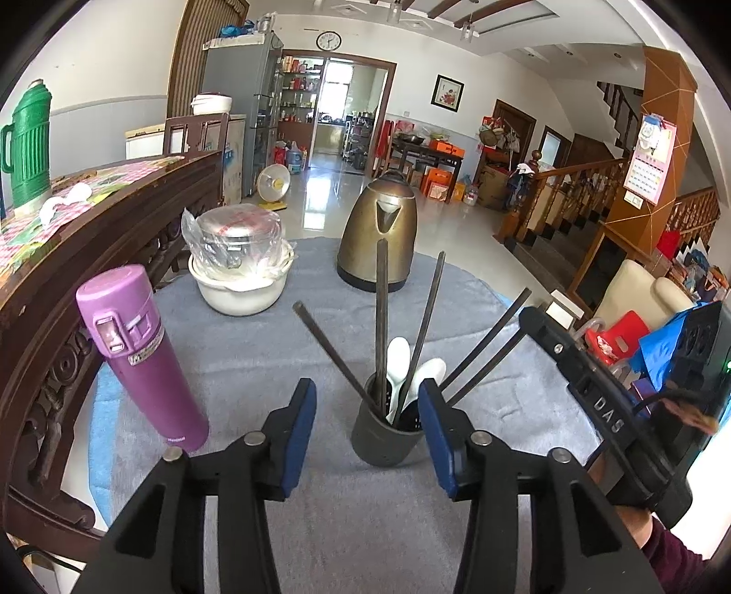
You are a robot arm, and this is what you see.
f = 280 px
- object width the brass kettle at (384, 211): 13.6cm
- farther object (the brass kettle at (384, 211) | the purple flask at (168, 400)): the brass kettle
